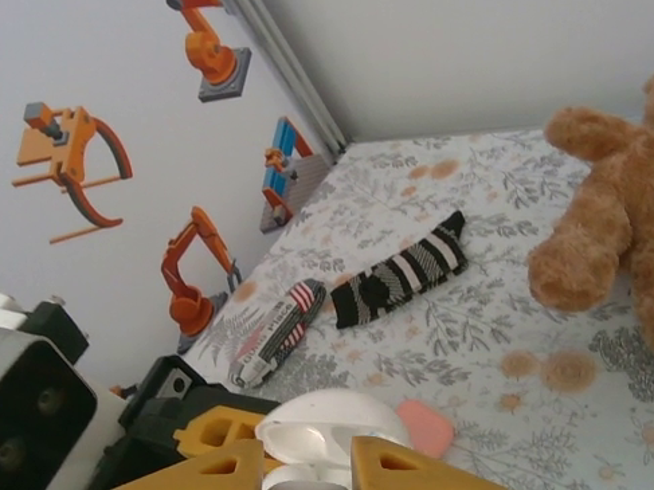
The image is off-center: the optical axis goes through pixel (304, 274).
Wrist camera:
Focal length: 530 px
Determine the 3D coordinates of the teddy bear in the camera frame, defined as x right, y down, z forward, and express them in cm.
Answer: (27.2, -5.3, 41.6)
in camera coordinates (x right, y down, z forward), what is the position of the striped sock? use cm.
Answer: (13.0, -0.7, 59.3)
